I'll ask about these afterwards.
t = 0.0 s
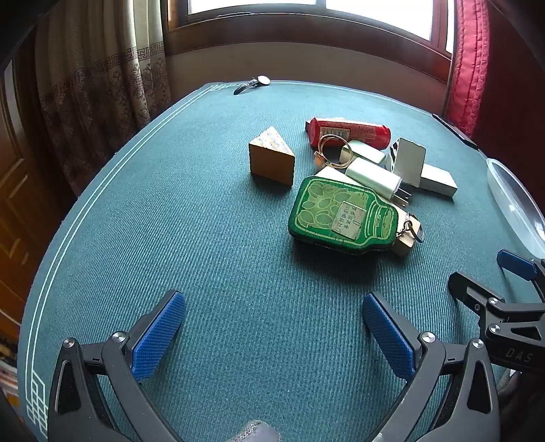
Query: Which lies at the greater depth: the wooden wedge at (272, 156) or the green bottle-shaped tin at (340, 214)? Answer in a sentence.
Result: Checking the wooden wedge at (272, 156) against the green bottle-shaped tin at (340, 214), the farther from the camera turns out to be the wooden wedge.
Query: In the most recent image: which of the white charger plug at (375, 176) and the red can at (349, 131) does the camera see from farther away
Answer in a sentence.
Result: Depth comparison of the white charger plug at (375, 176) and the red can at (349, 131): the farther is the red can.
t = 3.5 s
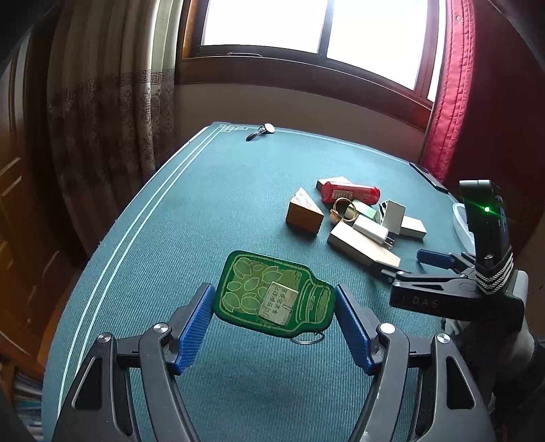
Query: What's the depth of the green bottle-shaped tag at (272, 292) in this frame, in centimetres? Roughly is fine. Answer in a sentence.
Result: The camera sees the green bottle-shaped tag at (272, 292) at a depth of 10 centimetres.
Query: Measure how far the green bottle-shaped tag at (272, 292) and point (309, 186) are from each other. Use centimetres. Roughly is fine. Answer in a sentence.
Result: The distance of the green bottle-shaped tag at (272, 292) from point (309, 186) is about 26 centimetres.
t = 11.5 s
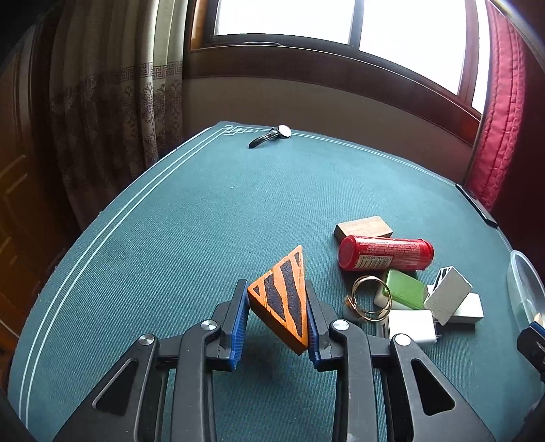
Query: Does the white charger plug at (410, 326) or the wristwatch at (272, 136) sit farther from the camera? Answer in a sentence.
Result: Comparing the wristwatch at (272, 136) and the white charger plug at (410, 326), the more distant object is the wristwatch.
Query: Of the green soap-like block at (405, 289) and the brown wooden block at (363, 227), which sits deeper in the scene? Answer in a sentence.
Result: Of the green soap-like block at (405, 289) and the brown wooden block at (363, 227), the more remote from the camera is the brown wooden block.
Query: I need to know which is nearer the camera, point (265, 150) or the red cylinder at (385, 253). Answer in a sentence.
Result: Checking point (265, 150) against the red cylinder at (385, 253), the one with less depth is the red cylinder at (385, 253).
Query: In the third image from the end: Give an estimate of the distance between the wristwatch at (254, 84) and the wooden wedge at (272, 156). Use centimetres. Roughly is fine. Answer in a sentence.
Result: A string stretched from the wristwatch at (254, 84) to the wooden wedge at (272, 156) would measure 35 centimetres.
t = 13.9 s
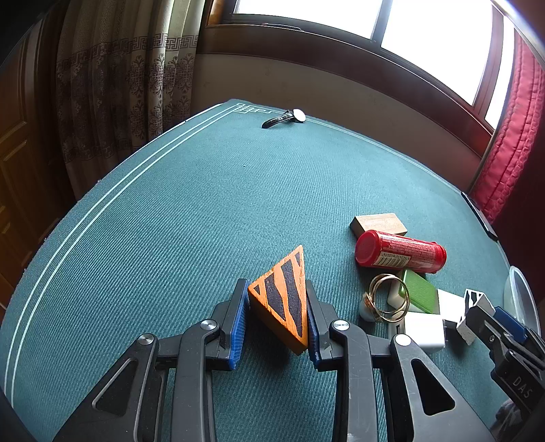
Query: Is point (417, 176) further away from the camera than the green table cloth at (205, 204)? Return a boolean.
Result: True
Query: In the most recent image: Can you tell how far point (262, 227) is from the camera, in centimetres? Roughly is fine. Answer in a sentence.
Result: Measured from the camera, point (262, 227) is 17 centimetres away.
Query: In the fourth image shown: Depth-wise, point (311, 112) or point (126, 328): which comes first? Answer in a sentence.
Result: Between point (311, 112) and point (126, 328), the one more in the foreground is point (126, 328).
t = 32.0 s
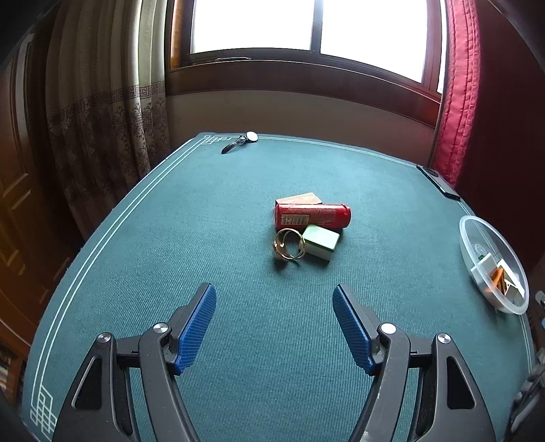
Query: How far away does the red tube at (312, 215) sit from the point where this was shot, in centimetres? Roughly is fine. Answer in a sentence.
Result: The red tube at (312, 215) has a depth from the camera of 24 centimetres.
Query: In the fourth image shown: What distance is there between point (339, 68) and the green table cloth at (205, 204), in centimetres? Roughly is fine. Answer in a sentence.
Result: The segment joining point (339, 68) and the green table cloth at (205, 204) has a length of 57 centimetres.
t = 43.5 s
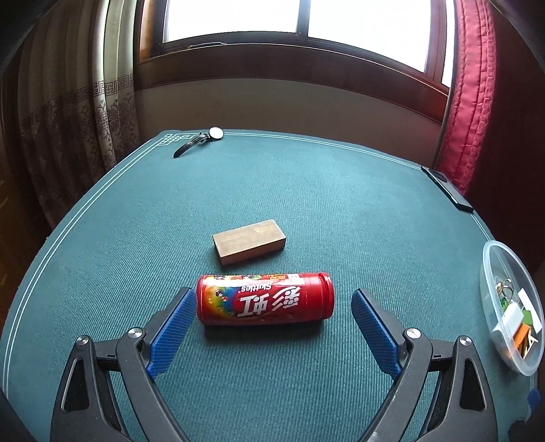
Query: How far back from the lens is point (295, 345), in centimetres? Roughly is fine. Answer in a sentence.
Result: The range from the camera to point (295, 345) is 13 centimetres.
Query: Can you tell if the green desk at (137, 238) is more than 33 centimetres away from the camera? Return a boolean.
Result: False
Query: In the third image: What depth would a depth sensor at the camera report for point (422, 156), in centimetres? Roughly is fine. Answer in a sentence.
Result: The estimated depth of point (422, 156) from the camera is 54 centimetres.
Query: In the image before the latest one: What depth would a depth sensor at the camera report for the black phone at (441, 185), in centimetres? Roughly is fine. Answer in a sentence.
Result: Measured from the camera, the black phone at (441, 185) is 41 centimetres away.
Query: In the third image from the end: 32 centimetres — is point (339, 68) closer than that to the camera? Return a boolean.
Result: False
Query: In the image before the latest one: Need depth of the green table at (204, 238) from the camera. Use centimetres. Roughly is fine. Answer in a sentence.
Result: The scene depth at the green table at (204, 238) is 24 centimetres.
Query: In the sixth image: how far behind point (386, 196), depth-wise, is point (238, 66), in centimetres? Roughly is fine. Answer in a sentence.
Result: Along the optical axis, point (238, 66) lies beyond point (386, 196) by 18 centimetres.
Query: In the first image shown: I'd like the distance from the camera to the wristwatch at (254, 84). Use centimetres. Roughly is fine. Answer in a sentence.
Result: The camera is separated from the wristwatch at (254, 84) by 38 centimetres.
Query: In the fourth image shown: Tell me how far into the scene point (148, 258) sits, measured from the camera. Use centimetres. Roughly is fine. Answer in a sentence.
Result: The photo places point (148, 258) at a depth of 13 centimetres.
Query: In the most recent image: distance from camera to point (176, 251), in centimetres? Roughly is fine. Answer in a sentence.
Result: Seen from the camera, point (176, 251) lies at a depth of 18 centimetres.
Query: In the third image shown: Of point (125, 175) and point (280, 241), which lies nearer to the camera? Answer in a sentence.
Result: Between point (125, 175) and point (280, 241), the lens is nearest to point (280, 241).
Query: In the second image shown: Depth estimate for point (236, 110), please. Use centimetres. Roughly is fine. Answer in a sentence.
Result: Point (236, 110) lies at roughly 68 centimetres from the camera.
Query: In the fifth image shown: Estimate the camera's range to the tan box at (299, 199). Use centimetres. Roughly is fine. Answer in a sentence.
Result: The tan box at (299, 199) is at a depth of 29 centimetres.
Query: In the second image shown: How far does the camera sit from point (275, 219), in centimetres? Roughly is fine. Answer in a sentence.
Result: The photo places point (275, 219) at a depth of 26 centimetres.
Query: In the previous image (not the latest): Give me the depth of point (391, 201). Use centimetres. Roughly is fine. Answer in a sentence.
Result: The camera's distance to point (391, 201) comes out to 33 centimetres.
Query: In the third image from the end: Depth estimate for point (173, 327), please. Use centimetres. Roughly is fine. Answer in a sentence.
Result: Point (173, 327) is at a depth of 10 centimetres.
